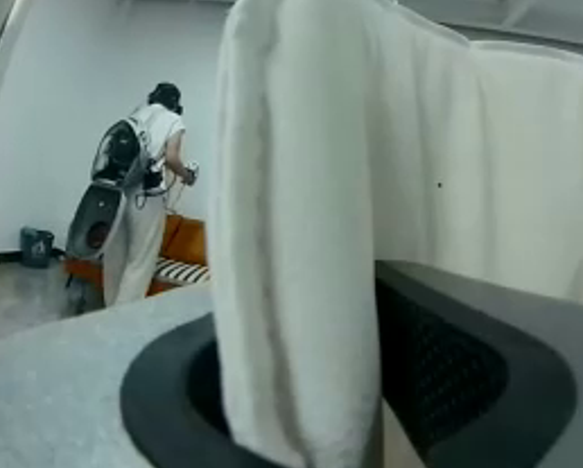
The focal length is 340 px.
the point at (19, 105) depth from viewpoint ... 2.4 m
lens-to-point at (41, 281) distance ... 2.8 m
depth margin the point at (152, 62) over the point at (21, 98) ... 0.6 m
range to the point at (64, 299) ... 2.8 m
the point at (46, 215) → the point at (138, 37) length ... 2.1 m
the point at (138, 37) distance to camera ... 3.1 m
